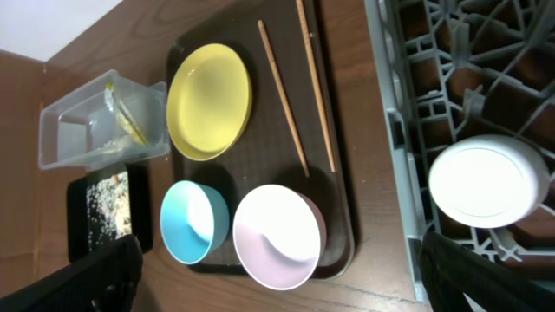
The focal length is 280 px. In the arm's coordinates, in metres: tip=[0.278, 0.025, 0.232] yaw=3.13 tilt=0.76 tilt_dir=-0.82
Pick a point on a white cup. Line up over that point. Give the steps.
White cup: pixel (490, 184)
Where the gripper would land: (401, 206)
Gap right in the image ≈ 0.070 m
Gap up in the image ≈ 0.025 m
Image right, in the arm's axes = (cos(yaw), sin(yaw)) = (cos(3.13), sin(3.13)) = (-1.000, 0.012)
Image up, in the arm's axes = (-sin(yaw), cos(yaw)) = (-0.012, -1.000)
Move = gap right × image right + gap up × image up = 0.070 × (-1.000, 0.012) + 0.025 × (-0.012, -1.000) = (-0.070, -0.024) m
New position = tip + move = (0.278, 0.025) + (-0.070, -0.024) = (0.208, 0.001) m
Length of the move = √((-0.070)² + (-0.024)²) = 0.074 m
Lined up before moving (within 0.02 m)? 0.074 ≥ 0.02, so no
